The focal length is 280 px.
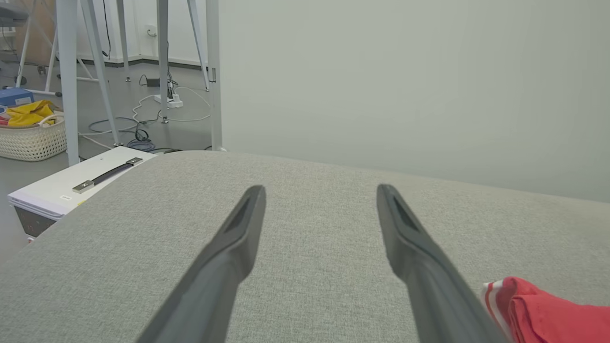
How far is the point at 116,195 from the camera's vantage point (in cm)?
38.3

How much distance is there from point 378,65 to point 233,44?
341 mm

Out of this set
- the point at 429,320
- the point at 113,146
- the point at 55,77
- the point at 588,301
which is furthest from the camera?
the point at 55,77

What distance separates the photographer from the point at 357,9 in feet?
1.95

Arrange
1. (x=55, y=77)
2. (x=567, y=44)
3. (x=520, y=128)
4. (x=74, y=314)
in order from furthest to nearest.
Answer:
1. (x=55, y=77)
2. (x=520, y=128)
3. (x=567, y=44)
4. (x=74, y=314)

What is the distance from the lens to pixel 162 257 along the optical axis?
0.28 m

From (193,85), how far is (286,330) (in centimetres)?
249.2

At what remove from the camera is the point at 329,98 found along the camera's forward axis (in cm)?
69.0

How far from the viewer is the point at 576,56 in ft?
1.86

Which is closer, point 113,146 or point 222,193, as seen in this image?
point 222,193

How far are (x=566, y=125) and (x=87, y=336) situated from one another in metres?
0.92

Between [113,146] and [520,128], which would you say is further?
[113,146]

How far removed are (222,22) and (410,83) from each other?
453mm

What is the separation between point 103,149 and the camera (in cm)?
125.5

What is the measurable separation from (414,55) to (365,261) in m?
0.51

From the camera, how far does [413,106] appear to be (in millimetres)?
667

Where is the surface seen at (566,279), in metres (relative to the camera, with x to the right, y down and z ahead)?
(0.290, 0.120, 0.294)

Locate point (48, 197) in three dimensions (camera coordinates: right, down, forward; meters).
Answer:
(-0.606, 0.062, 0.654)

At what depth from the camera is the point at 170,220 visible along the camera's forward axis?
0.33 m

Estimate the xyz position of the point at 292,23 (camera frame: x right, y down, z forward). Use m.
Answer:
(-0.026, -0.329, 0.625)

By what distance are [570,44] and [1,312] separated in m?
0.96

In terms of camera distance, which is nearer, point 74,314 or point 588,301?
point 74,314

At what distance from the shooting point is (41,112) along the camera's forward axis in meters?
1.16
